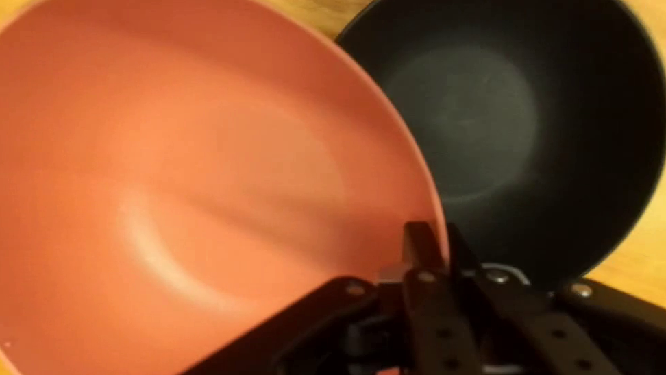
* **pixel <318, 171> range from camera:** 202mm
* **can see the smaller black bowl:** Y
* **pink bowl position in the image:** <207, 153>
